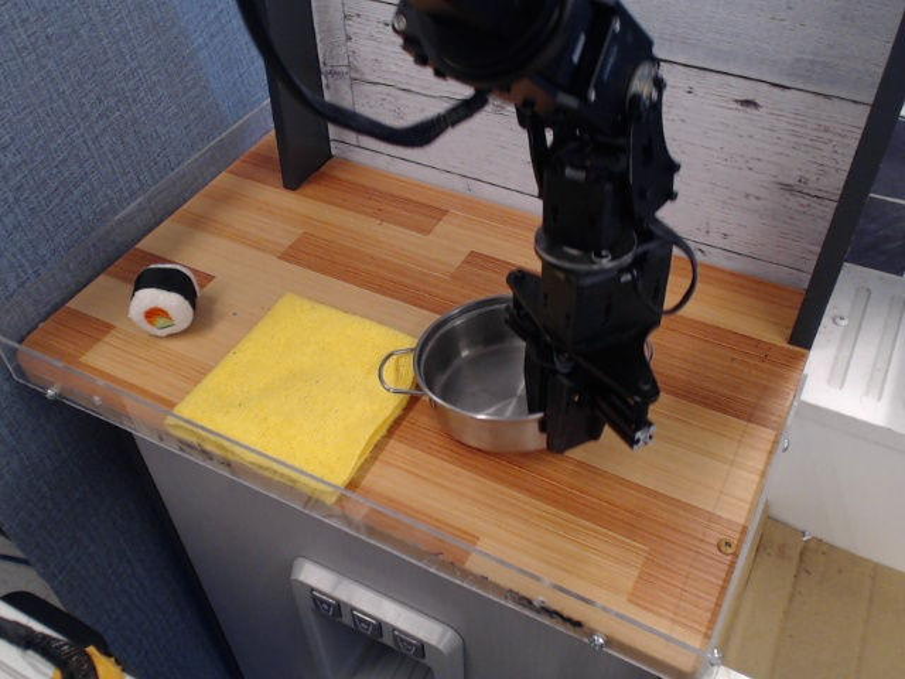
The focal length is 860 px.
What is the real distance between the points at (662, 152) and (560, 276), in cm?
6.3
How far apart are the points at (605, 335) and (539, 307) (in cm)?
3.6
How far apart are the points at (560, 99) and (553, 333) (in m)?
0.12
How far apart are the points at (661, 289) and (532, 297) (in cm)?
5.8
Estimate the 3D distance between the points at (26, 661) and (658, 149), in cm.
27.3
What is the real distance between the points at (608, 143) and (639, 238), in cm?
4.0
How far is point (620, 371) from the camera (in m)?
0.35
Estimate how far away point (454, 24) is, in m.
0.23
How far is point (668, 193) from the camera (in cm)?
34.0
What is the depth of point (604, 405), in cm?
36.1
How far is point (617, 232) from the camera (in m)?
0.33
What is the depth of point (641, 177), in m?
0.31
